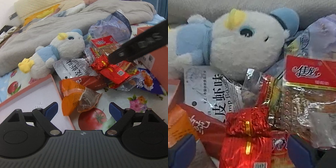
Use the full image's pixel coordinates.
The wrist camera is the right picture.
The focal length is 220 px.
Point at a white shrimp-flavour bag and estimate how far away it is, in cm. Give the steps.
Position in the image: (208, 92)
Opposite edges: (202, 111), (221, 74)
Size in pixels = sqrt((221 - 202)^2 + (111 - 74)^2) = 42 px
Actual size: about 6.3 cm
Distance = focal length * actual size / size in pixels = 220 * 6.3 / 42 = 33.0 cm
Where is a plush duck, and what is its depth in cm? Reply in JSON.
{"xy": [226, 44], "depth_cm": 32.2}
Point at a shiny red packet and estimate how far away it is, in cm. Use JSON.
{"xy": [246, 163], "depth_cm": 22.6}
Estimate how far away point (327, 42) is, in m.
0.31
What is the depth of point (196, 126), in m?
0.30
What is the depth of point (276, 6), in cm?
40.3
